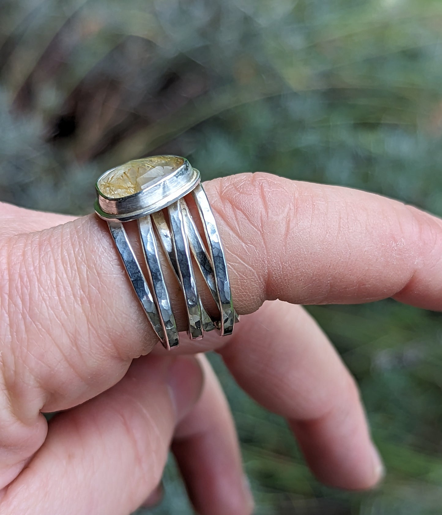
**Give the true size of the ring at <169, 237> along its longest axis. I need it in cm.**
2.5 centimetres

**Tell me the actual length of the rutilated quartz stone. I need it in cm.**
1.2 centimetres

**What's the span of the bezel setting along its longest direction? I need it in cm.**
1.5 centimetres

